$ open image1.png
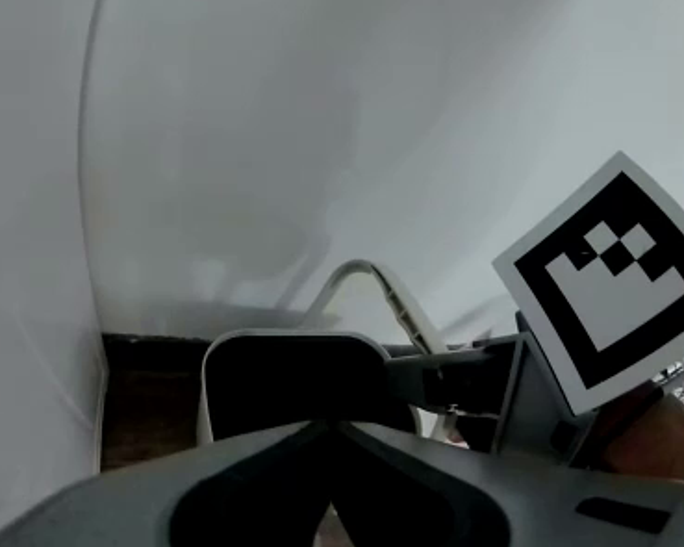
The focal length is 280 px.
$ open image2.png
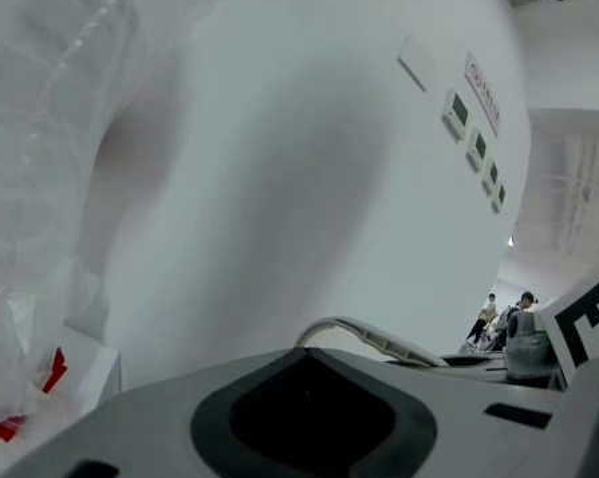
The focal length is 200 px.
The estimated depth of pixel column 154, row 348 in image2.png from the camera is 217 mm.
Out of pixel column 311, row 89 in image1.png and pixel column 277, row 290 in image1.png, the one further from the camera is pixel column 277, row 290 in image1.png.
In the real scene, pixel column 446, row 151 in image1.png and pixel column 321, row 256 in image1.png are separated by 162 mm, point to point.
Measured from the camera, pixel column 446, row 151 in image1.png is 240 mm away.
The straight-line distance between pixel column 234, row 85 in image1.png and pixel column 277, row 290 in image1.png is 219 mm.
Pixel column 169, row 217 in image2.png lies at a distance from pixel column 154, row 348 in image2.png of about 180 mm.
